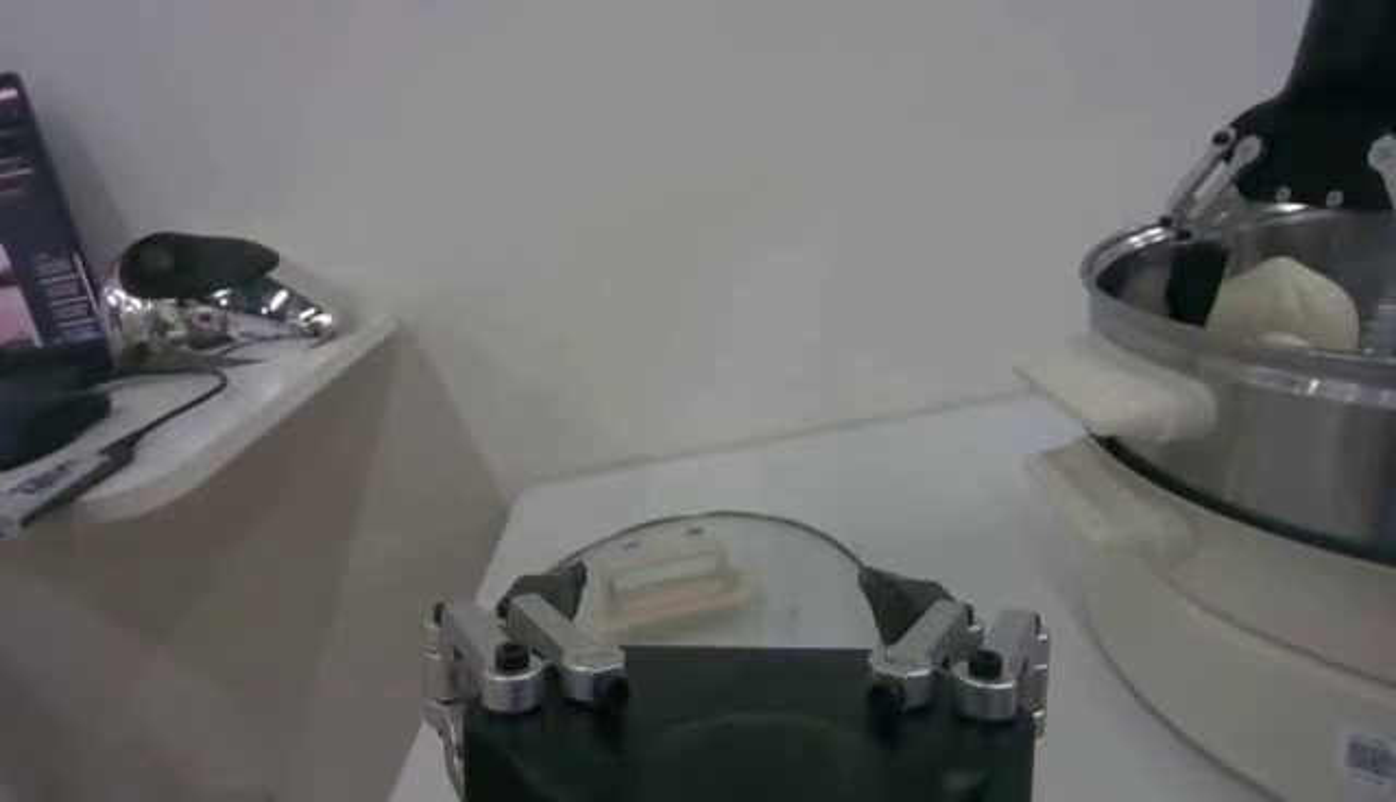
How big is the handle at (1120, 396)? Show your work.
True size ≈ 7.5 cm
Endpoints: (1036, 358), (1205, 434)
Size in pixels = √((1205 - 1036)² + (434 - 358)²) = 185 px
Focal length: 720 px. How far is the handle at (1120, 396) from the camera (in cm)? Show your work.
Distance from the camera = focal length × true size / size in pixels = 720 × 7.5 / 185 = 29.2 cm
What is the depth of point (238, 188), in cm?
62.8
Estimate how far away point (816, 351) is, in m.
0.69
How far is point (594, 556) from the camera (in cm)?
59.1
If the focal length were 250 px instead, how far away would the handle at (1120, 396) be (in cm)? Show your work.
Distance from the camera = focal length × true size / size in pixels = 250 × 7.5 / 185 = 10.1 cm
